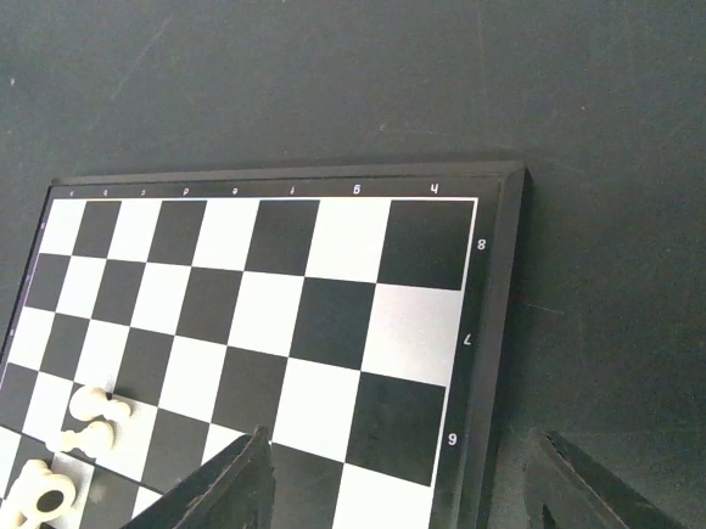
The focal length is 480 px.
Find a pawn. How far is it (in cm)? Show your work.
Position in the image: (90, 401)
Endpoints: (69, 403), (128, 403)
Apparent span = 128 - 69 = 59 px
Physical span ≈ 2.5 cm
Depth = focal length * physical span / apparent span = 480 * 2.5 / 59 = 20.3 cm
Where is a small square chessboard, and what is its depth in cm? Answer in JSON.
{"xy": [320, 307], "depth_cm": 17.9}
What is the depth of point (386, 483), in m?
0.15
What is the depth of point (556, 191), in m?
0.17
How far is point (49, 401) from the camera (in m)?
0.24
